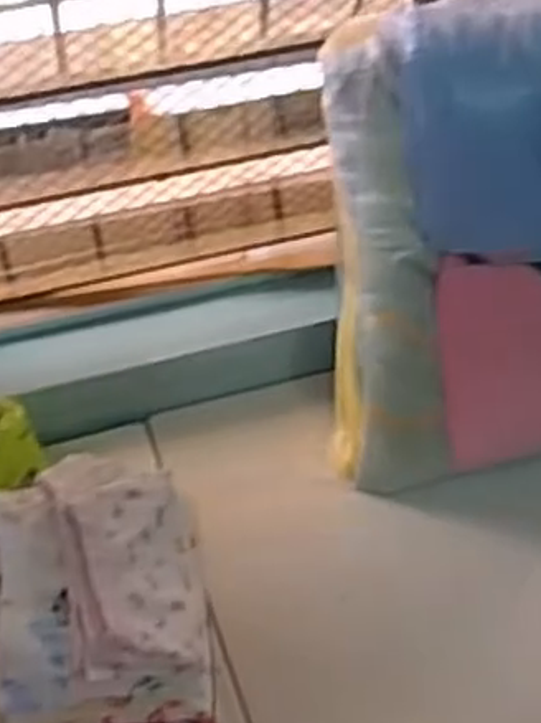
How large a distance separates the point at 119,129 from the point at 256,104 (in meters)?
0.128

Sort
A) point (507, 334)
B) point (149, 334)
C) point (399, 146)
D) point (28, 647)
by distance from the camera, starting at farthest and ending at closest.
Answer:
1. point (149, 334)
2. point (507, 334)
3. point (399, 146)
4. point (28, 647)

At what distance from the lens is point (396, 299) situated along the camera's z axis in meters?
0.801

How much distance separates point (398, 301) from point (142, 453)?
0.278 m

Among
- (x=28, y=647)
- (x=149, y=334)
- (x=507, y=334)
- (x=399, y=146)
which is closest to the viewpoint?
(x=28, y=647)

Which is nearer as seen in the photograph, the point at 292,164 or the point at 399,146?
the point at 399,146

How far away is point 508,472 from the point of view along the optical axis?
93.2cm

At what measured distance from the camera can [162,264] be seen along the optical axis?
1.025m

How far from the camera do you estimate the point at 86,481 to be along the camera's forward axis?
2.314 feet

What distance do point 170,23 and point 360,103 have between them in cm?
26.3

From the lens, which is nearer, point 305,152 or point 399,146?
point 399,146

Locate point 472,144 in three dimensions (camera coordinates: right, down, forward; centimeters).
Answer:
(13.4, -14.2, 70.8)

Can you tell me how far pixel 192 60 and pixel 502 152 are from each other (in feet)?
1.111

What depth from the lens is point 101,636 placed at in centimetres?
62.5

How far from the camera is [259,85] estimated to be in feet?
3.178

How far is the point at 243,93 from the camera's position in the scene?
96.8 cm

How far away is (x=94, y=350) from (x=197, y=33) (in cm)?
28.9

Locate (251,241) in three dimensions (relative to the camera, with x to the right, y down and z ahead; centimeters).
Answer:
(-1.9, -11.6, 103.7)

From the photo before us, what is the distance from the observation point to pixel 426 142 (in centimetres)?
71.1

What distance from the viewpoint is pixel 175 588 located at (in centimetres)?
67.1

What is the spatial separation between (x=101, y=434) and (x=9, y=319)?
0.137m

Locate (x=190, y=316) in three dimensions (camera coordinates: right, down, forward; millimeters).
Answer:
(-77, -42, 994)
